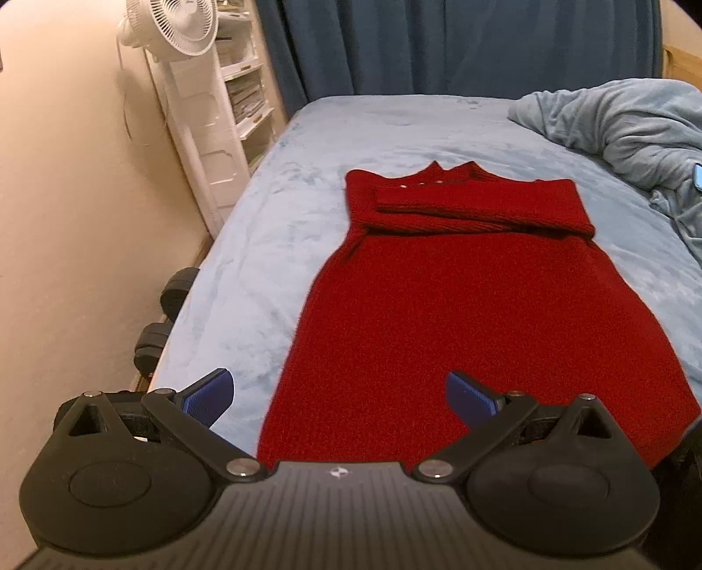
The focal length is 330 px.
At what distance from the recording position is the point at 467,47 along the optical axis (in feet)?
3.442

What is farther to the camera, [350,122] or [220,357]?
[350,122]

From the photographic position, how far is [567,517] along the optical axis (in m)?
0.038

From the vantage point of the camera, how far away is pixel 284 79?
123.3 cm

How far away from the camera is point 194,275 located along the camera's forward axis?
955 mm

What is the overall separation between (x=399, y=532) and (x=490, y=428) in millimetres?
44

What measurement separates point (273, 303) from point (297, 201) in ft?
0.898

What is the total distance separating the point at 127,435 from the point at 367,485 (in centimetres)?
5.9

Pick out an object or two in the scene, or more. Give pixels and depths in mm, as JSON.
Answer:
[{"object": "red knit dress", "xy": [478, 316], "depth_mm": 367}, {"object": "light blue bed", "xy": [306, 228], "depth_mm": 547}]

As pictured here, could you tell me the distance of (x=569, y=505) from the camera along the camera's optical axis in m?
0.041

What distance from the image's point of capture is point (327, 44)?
110.3cm

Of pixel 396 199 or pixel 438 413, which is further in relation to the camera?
pixel 396 199

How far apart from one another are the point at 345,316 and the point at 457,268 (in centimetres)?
17.4

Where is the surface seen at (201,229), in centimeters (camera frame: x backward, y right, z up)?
(-123.6, -57.1, 27.4)

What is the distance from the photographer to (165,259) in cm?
100.5

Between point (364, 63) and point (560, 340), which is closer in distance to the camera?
point (560, 340)

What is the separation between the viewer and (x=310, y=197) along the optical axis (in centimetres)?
62.5

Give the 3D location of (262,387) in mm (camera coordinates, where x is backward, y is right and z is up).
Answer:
(-335, -85, -98)
